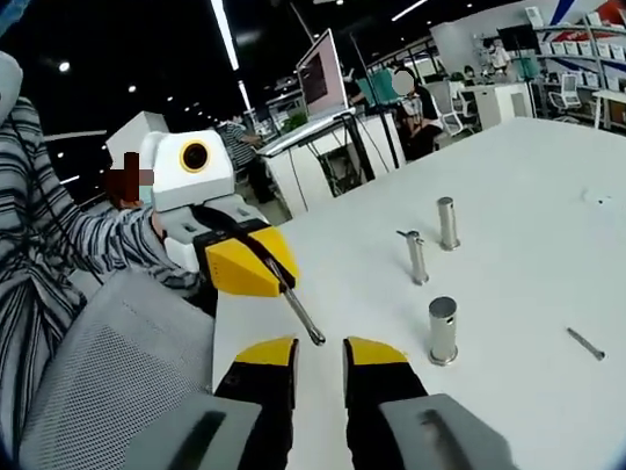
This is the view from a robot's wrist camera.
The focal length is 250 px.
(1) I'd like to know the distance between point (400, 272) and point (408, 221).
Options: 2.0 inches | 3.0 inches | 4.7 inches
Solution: 4.7 inches
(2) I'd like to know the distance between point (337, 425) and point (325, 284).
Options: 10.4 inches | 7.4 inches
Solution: 7.4 inches
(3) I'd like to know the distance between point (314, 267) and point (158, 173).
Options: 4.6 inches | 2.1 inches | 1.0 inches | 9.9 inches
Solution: 9.9 inches
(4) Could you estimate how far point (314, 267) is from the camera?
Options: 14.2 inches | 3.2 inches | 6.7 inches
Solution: 14.2 inches
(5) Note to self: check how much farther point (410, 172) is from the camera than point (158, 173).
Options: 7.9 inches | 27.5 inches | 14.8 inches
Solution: 14.8 inches
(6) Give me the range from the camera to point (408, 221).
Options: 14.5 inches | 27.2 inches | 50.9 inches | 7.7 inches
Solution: 14.5 inches
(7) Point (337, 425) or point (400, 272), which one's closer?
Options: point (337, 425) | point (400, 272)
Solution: point (337, 425)
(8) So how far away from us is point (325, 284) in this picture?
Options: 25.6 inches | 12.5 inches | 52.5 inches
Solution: 12.5 inches
